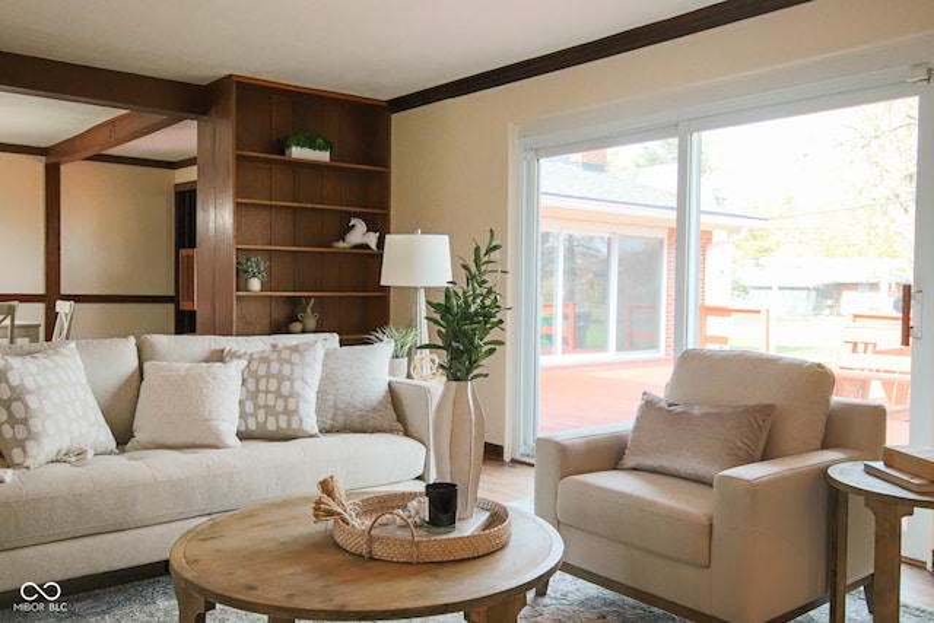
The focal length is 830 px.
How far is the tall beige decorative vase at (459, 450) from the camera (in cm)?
227.3
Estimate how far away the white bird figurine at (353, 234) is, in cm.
625.0
